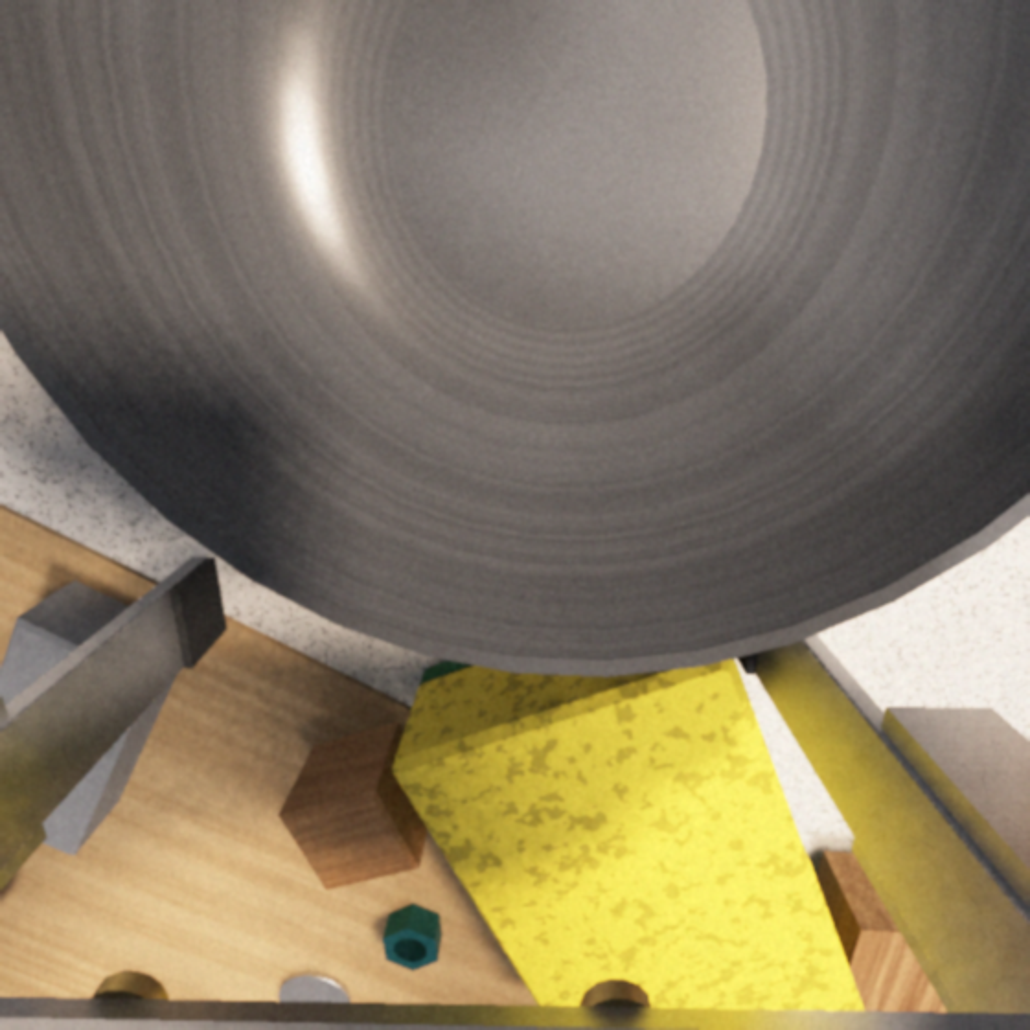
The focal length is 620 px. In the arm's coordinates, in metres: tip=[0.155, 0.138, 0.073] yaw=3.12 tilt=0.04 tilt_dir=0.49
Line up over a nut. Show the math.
Nut: at (416, 927)
Where the gripper would land: (481, 559)
Offset right in the picture: about -0.020 m
Offset up in the picture: about -0.117 m
Picture right, in the arm's axes = (cos(yaw), sin(yaw)) = (cos(3.12), sin(3.12)) = (-1.000, 0.022)
Picture up, in the arm's axes = (-sin(yaw), cos(yaw)) = (-0.022, -1.000)
Move = offset right * picture right + offset up * picture up = -0.020 * (-1.000, 0.022) + (-0.117) * (-0.022, -1.000) = (0.023, 0.117) m
Goal = tip + move = (0.155, 0.138) + (0.023, 0.117) = (0.178, 0.255) m
Length of the move = sqrt(0.023^2 + 0.117^2) = 0.119 m
Lined up before the move (within 0.02 m)? 0.119 >= 0.02, so no
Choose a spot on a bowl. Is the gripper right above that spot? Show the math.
Bowl: at (537, 302)
Where the gripper would land: (481, 559)
Offset right in the picture: about 0.012 m
Offset up in the picture: about 0.059 m
Picture right, in the arm's axes = (cos(yaw), sin(yaw)) = (cos(3.12), sin(3.12)) = (-1.000, 0.022)
Picture up, in the arm's axes = (-sin(yaw), cos(yaw)) = (-0.022, -1.000)
Move = offset right * picture right + offset up * picture up = 0.012 * (-1.000, 0.022) + 0.059 * (-0.022, -1.000) = (-0.013, -0.059) m
Goal = tip + move = (0.155, 0.138) + (-0.013, -0.059) = (0.142, 0.079) m
Length of the move = sqrt((-0.013)^2 + (-0.059)^2) = 0.060 m
Lined up (within 0.02 m)? 0.060 >= 0.02, so no
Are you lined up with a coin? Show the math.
Coin: at (313, 988)
Where the gripper would land: (481, 559)
Offset right in the picture: about -0.059 m
Offset up in the picture: about -0.156 m
Picture right, in the arm's axes = (cos(yaw), sin(yaw)) = (cos(3.12), sin(3.12)) = (-1.000, 0.022)
Picture up, in the arm's axes = (-sin(yaw), cos(yaw)) = (-0.022, -1.000)
Move = offset right * picture right + offset up * picture up = -0.059 * (-1.000, 0.022) + (-0.156) * (-0.022, -1.000) = (0.062, 0.155) m
Goal = tip + move = (0.155, 0.138) + (0.062, 0.155) = (0.217, 0.293) m
Length of the move = sqrt(0.062^2 + 0.155^2) = 0.167 m
Lined up (within 0.02 m)? 0.167 >= 0.02, so no
